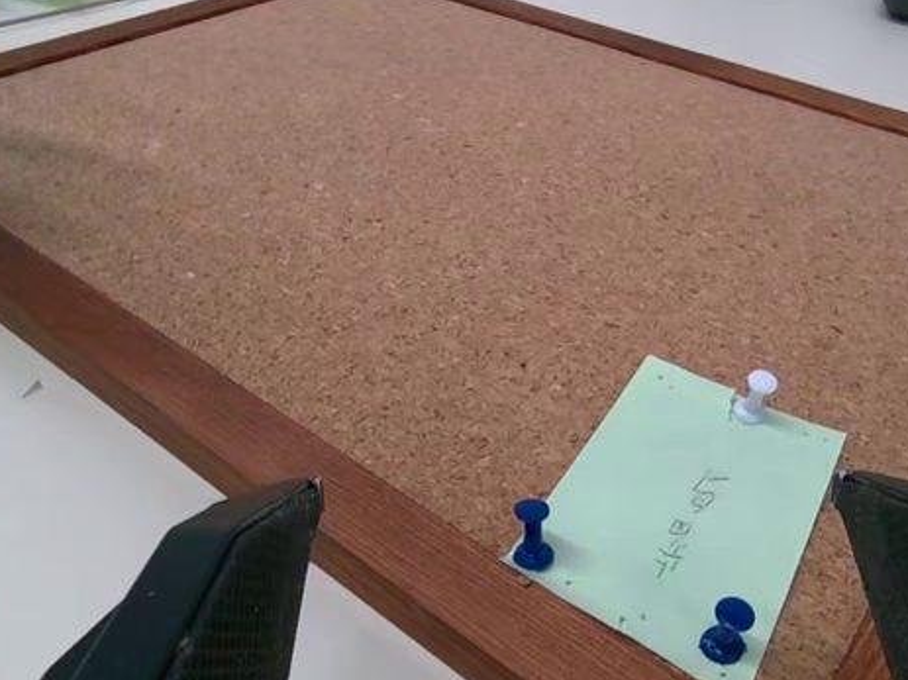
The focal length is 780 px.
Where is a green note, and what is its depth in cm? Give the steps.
Location: (693, 522)
Edges: (563, 474), (796, 568)
Span in pixels = √((796 - 563)² + (568 - 474)²) = 251 px
Actual span ≈ 5.0 cm
Distance from the camera = focal length × actual span / span in pixels = 780 × 5.0 / 251 = 15.5 cm
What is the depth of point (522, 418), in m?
0.18
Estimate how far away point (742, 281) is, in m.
0.22
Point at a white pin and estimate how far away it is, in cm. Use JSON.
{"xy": [756, 390], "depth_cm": 17.3}
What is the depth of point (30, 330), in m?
0.20
